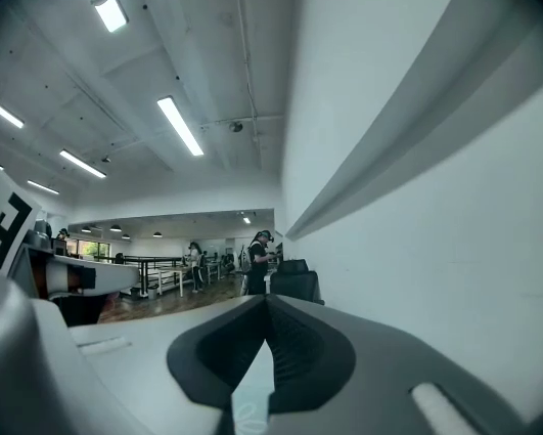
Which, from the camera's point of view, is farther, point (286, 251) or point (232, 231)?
point (232, 231)

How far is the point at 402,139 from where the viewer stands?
0.429 m

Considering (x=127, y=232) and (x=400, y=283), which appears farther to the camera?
(x=127, y=232)

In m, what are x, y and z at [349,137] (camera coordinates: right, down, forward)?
(0.305, -0.314, 0.536)

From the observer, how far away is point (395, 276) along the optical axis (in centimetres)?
50.8

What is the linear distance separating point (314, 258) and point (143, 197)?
418.9 centimetres

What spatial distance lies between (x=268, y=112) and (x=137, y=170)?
144.55 inches

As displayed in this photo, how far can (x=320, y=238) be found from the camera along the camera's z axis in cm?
143.4

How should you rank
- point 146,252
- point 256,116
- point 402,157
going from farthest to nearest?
point 146,252
point 256,116
point 402,157

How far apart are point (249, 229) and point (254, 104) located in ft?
10.901

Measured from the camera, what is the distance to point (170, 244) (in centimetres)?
414.5

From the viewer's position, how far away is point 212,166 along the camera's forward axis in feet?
11.174

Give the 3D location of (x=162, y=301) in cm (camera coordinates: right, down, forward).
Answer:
(-240.2, 183.3, 270.2)

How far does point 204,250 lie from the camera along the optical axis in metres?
4.435

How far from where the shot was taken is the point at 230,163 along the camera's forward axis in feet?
10.994

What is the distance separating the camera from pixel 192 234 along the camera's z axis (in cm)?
432.5

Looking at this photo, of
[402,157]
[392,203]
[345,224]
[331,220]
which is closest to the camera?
[402,157]

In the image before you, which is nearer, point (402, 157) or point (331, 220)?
point (402, 157)

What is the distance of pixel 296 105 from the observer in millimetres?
1353

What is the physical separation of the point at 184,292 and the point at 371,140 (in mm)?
4642

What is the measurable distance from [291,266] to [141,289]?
3.598m

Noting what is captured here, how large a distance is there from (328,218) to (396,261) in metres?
0.738

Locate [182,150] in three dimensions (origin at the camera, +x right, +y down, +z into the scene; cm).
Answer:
(-180.4, -136.7, 276.3)
